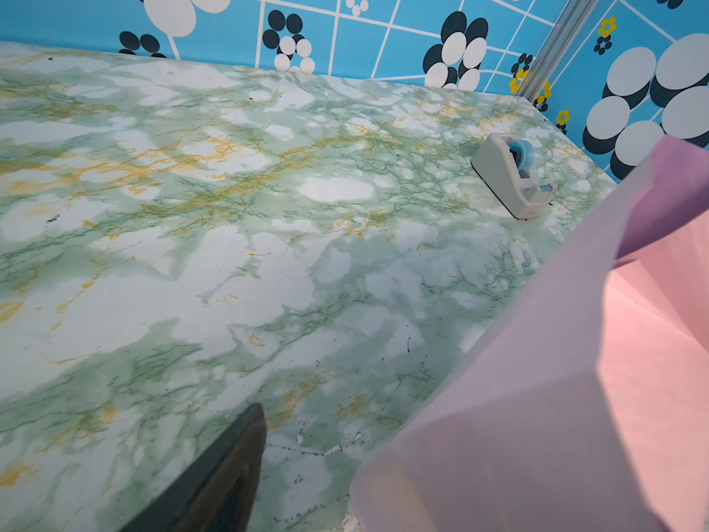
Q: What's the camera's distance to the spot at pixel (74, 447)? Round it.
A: 18 cm from the camera.
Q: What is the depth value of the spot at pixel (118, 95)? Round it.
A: Looks like 33 cm.
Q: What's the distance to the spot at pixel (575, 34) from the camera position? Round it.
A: Depth: 57 cm.
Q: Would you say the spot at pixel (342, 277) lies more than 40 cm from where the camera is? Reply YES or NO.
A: NO
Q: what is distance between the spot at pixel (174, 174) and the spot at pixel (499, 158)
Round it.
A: They're about 38 cm apart.
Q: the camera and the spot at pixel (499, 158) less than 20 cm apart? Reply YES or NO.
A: NO
